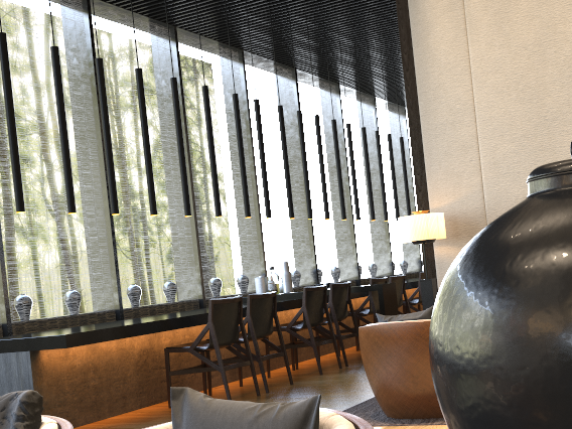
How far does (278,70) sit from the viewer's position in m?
12.8

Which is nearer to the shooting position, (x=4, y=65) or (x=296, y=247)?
(x=4, y=65)

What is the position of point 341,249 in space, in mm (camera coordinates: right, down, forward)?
(906, 564, 14374)

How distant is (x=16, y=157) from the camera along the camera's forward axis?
6364mm

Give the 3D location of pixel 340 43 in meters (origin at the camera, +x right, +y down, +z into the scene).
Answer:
(0.73, -2.25, 11.99)

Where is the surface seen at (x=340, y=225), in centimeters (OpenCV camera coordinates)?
(87, 17, 1402)

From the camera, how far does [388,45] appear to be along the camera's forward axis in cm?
1233

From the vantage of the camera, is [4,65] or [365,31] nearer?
[4,65]

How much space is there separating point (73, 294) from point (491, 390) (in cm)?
810

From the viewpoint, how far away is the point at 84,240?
28.1 meters

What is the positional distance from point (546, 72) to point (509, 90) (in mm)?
321

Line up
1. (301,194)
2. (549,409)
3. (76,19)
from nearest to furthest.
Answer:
(549,409) → (76,19) → (301,194)

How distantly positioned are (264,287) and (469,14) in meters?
3.86

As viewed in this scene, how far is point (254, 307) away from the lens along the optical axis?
740cm

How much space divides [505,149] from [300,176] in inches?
237

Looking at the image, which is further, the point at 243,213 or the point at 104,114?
the point at 243,213

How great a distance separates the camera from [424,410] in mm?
5162

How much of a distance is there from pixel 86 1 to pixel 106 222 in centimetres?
221

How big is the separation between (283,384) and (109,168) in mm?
2370

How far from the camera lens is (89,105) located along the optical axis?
30.0ft

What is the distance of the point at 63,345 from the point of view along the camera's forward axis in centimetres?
603

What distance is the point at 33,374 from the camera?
6179mm

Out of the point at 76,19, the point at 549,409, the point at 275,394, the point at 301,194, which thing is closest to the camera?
the point at 549,409
